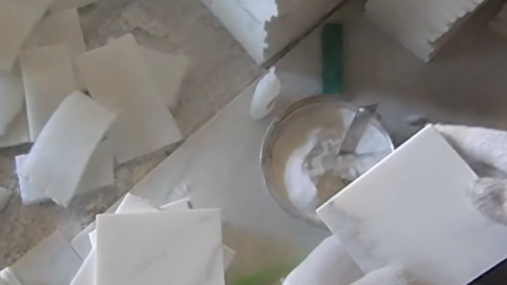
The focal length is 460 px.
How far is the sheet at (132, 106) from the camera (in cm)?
57.2
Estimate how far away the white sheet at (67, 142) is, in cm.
55.4
